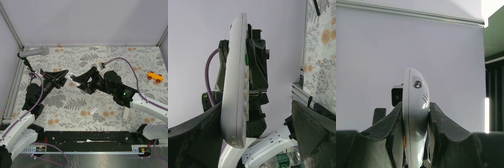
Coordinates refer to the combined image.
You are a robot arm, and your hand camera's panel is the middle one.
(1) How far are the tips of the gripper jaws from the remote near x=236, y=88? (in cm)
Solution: 3.9
